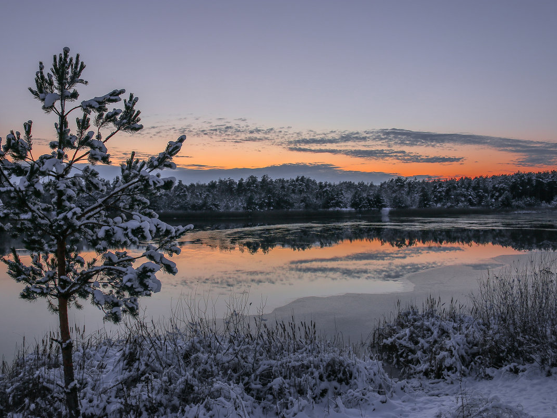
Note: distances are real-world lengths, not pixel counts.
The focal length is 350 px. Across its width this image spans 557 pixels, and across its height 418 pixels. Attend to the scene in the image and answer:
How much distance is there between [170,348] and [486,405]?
14.4 feet

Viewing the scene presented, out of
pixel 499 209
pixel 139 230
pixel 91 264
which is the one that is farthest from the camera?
pixel 499 209

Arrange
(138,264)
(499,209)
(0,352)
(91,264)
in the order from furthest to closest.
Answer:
1. (499,209)
2. (138,264)
3. (0,352)
4. (91,264)

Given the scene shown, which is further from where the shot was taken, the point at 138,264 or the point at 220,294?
the point at 138,264

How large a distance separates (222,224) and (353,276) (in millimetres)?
35034

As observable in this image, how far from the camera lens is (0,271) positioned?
50.0ft

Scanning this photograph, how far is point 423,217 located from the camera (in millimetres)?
60282

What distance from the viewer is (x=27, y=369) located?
17.2 ft

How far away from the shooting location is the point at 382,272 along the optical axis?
14399 millimetres

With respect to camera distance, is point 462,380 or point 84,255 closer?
point 462,380

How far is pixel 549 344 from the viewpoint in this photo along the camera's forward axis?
5231mm

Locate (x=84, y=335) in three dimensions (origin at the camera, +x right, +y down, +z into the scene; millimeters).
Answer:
(-4094, 2658, 7346)

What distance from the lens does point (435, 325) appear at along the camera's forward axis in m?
7.00

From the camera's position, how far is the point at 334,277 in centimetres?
1362

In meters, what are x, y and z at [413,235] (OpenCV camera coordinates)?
(10.78, 2.16, 28.50)

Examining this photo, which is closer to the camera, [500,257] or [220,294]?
[220,294]

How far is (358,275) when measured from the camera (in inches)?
550

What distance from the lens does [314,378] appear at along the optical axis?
193 inches

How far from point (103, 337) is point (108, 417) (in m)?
3.78

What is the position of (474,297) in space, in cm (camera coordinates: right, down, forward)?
(527, 238, 963)

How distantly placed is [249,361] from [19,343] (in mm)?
5614

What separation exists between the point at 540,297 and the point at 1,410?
857 cm

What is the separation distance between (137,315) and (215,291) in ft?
25.4
